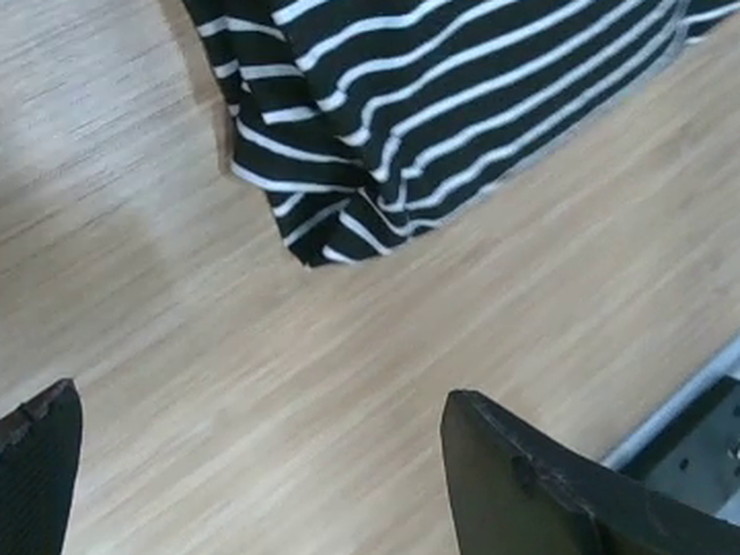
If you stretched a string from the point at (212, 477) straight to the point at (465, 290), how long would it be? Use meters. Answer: The distance is about 0.096 m.
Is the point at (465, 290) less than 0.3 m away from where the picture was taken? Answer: Yep.
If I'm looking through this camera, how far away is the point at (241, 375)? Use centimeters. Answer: Its depth is about 20.7 cm.
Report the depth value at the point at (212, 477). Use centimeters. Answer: Looks like 21.0 cm.
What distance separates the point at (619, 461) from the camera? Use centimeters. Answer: About 34.4 cm.
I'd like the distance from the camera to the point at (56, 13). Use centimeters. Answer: About 15.3 cm from the camera.
